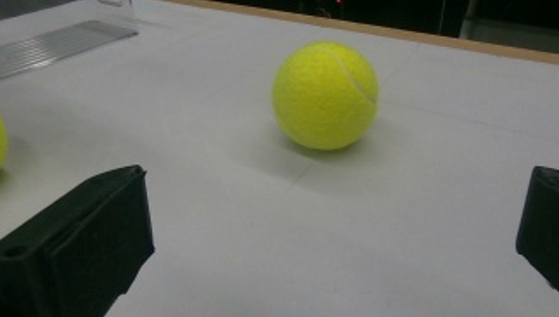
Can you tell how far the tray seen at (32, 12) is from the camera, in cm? 35.9cm
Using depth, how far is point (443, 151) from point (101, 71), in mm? 311mm
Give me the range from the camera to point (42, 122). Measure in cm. 29.0cm
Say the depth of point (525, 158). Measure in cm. 23.3cm
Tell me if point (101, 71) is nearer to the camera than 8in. no
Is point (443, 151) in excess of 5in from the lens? yes
